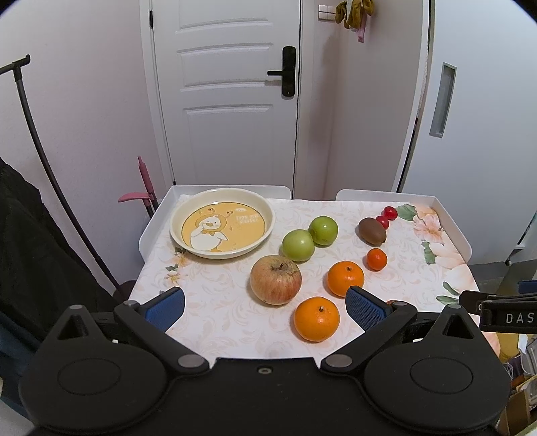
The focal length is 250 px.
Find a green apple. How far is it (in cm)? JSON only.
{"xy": [297, 244], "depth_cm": 40.3}
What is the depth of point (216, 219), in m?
0.504
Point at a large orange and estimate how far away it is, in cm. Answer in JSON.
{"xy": [315, 318], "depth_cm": 29.5}
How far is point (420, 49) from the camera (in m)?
0.362
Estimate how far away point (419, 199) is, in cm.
53.5
